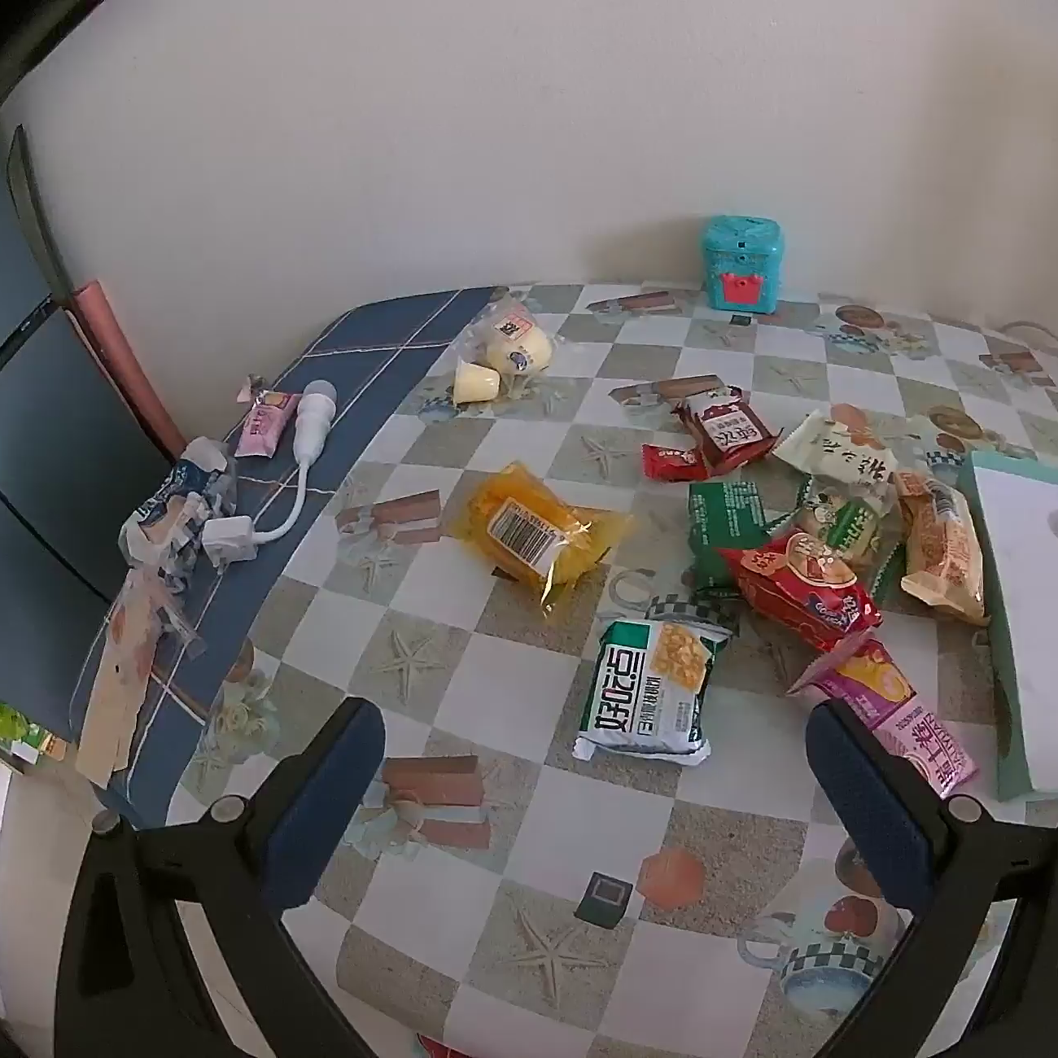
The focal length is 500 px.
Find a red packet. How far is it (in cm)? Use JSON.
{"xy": [664, 465], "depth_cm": 31.7}
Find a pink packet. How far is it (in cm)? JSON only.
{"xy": [270, 413], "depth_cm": 43.6}
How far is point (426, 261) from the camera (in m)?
0.57
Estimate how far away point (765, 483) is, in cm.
31.8
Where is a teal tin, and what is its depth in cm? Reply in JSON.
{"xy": [741, 247], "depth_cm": 38.5}
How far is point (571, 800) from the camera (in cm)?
22.0
